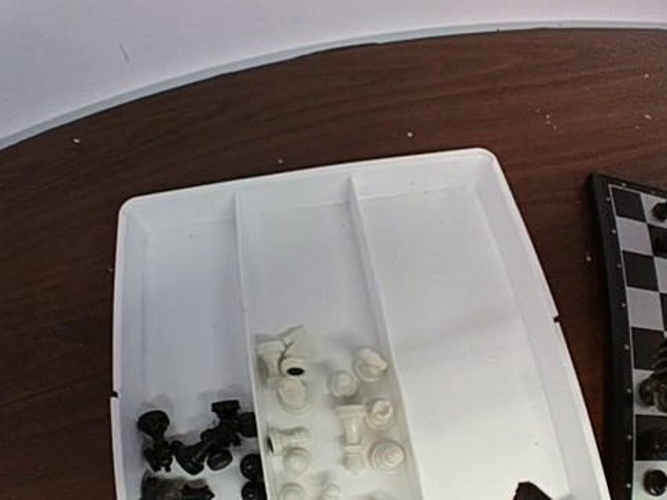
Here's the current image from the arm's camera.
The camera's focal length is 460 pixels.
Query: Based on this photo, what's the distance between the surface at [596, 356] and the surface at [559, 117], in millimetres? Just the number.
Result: 237
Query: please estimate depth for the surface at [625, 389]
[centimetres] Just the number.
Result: 25.6
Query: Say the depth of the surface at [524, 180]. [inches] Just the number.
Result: 14.2
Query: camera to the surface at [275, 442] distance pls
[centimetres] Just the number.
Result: 24.6
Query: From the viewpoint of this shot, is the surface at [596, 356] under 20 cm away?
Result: No.
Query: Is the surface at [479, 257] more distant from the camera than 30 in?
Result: No.
